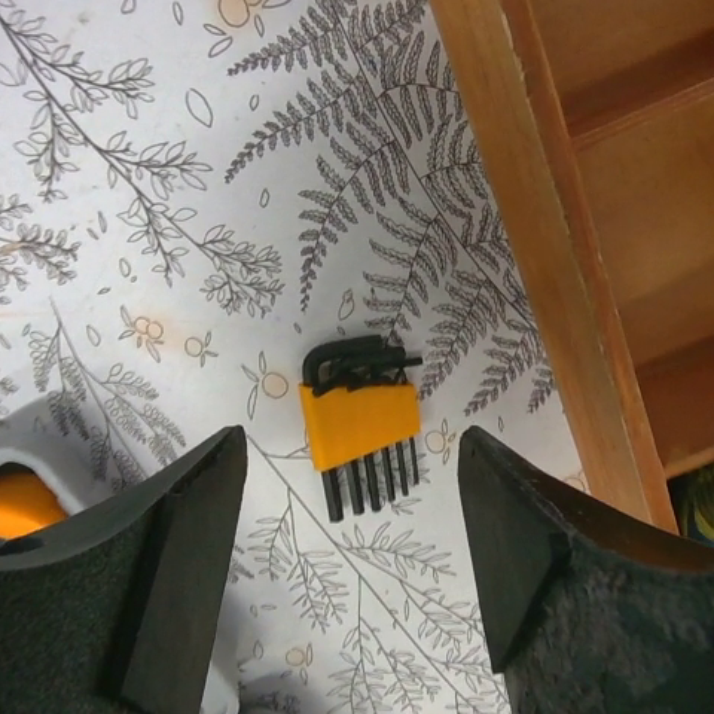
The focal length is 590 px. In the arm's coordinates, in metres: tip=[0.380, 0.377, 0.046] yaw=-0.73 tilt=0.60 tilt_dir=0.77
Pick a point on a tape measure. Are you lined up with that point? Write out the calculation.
Tape measure: at (9, 505)
Spot straight below the gripper: (346, 397)
Offset right in the image ≈ -0.098 m
Offset up in the image ≈ -0.024 m
Image right, in the arm's axes = (cos(yaw), sin(yaw)) = (cos(-0.73), sin(-0.73)) = (0.745, -0.667)
Image up, in the arm's axes = (-sin(yaw), cos(yaw)) = (0.667, 0.745)
Move = offset right · image right + offset up · image up = -0.098 · (0.745, -0.667) + (-0.024) · (0.667, 0.745) = (-0.089, 0.047) m
New position = tip + move = (0.380, 0.377) + (-0.089, 0.047) = (0.291, 0.424) m
Distance to move = √((-0.089)² + 0.047²) = 0.101 m
Lined up (within 0.02 m)? 0.101 ≥ 0.02, so no
